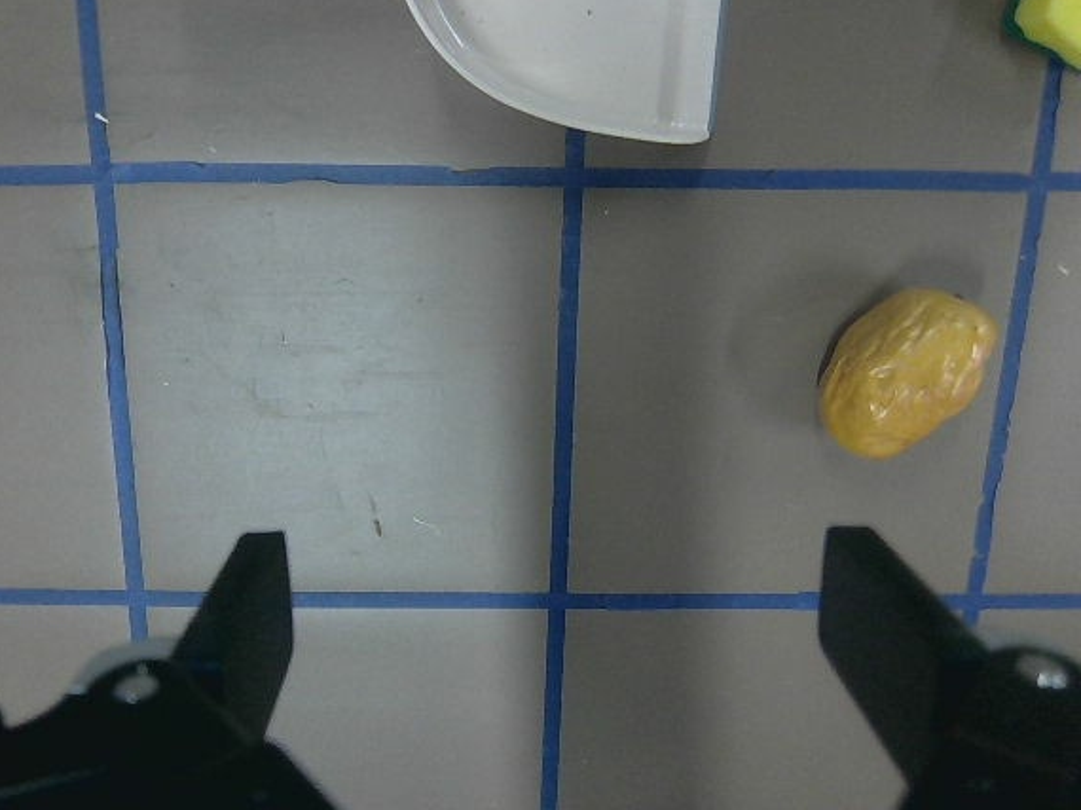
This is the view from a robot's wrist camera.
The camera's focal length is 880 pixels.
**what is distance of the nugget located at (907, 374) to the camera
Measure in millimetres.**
about 429 mm

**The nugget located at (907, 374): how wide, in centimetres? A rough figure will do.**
about 9 cm

